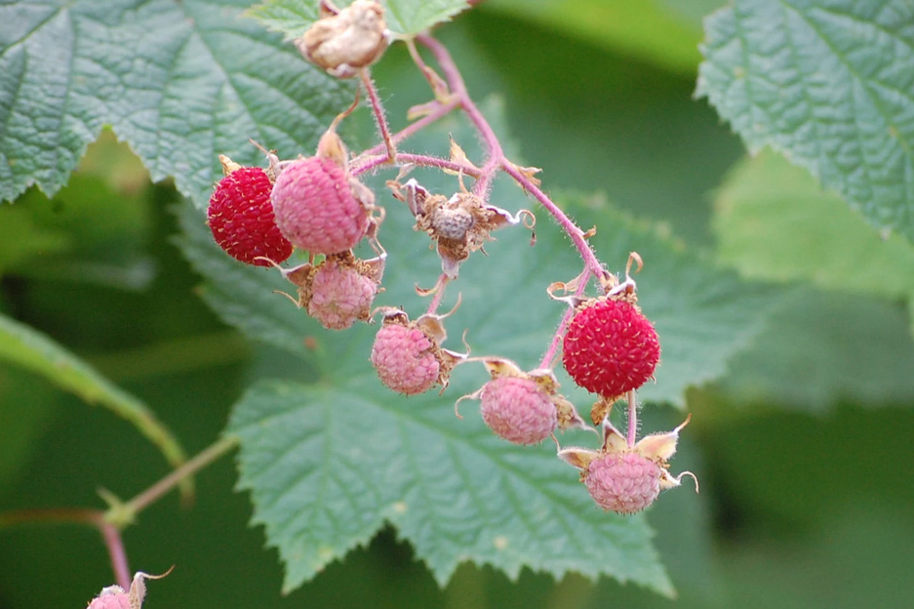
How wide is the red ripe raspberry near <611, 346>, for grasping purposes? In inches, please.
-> 0.6in.
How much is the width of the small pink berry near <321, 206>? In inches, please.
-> 0.6in.
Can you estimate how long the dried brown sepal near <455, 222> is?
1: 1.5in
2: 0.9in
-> 2
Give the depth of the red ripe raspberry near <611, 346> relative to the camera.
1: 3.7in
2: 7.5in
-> 2
